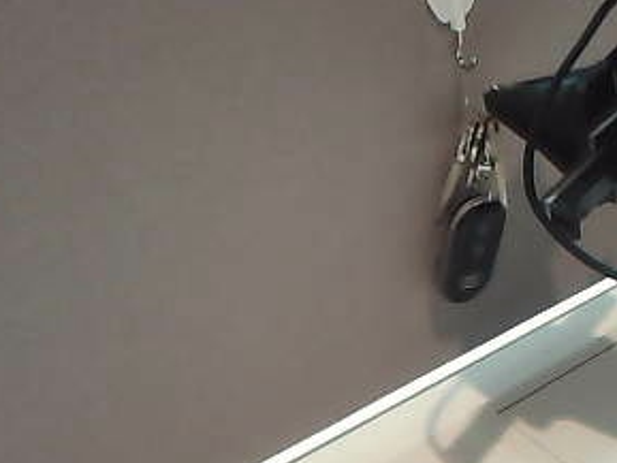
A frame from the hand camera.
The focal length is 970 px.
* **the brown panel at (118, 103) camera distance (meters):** 0.391
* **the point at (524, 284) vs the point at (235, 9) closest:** point at (235, 9)
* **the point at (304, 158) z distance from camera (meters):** 0.453
